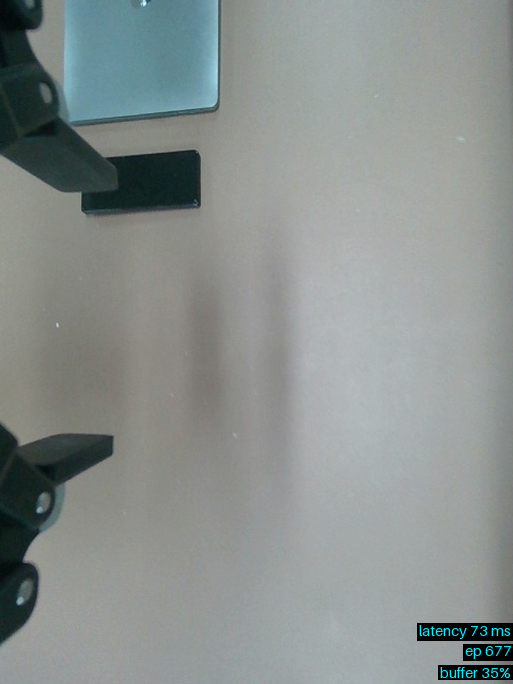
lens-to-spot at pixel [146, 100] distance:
534mm
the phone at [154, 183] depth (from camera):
527mm
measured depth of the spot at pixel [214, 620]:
504mm
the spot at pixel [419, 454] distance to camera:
477mm
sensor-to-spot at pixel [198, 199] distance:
521mm
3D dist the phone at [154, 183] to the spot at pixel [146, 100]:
112mm
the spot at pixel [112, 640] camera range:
521mm
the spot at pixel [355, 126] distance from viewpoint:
500mm
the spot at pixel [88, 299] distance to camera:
542mm
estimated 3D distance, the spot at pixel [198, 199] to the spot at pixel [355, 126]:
212mm
